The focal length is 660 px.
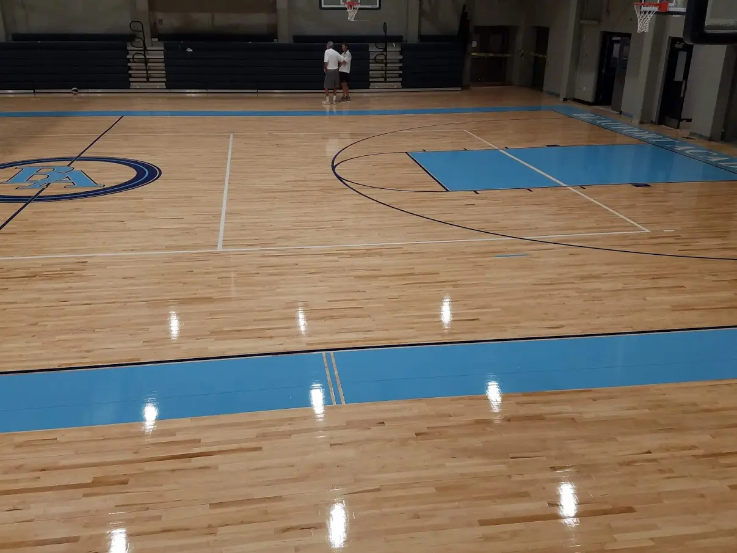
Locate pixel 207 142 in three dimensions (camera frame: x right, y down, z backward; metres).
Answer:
(-3.04, -2.54, -12.45)

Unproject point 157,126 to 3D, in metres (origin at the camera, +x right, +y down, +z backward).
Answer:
(-4.48, -3.20, -13.98)

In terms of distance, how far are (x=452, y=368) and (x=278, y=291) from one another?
202 cm

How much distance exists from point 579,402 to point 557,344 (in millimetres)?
819

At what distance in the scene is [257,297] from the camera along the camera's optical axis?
6.01 m

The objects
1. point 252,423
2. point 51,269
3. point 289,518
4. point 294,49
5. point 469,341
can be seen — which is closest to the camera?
point 289,518

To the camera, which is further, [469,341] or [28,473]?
[469,341]

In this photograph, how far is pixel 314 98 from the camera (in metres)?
18.4

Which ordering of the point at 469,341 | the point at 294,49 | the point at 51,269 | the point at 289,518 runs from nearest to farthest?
the point at 289,518 < the point at 469,341 < the point at 51,269 < the point at 294,49

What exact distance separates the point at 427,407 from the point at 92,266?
13.3ft

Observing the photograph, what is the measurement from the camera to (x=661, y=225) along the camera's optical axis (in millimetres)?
8023

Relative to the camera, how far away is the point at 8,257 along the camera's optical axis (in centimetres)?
684

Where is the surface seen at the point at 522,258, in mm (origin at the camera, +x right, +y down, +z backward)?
(1641, -195, -6973)

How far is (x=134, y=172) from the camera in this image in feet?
33.7

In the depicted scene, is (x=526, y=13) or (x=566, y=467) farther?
(x=526, y=13)

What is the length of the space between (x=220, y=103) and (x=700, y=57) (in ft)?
37.3

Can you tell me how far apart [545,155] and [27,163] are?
8.79 m

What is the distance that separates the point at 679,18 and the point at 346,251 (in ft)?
34.0

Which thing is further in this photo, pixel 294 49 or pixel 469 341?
pixel 294 49

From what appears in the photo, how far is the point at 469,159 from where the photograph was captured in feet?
37.3

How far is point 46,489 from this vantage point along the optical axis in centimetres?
358

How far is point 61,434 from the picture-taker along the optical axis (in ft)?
13.3

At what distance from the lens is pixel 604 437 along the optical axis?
410 cm
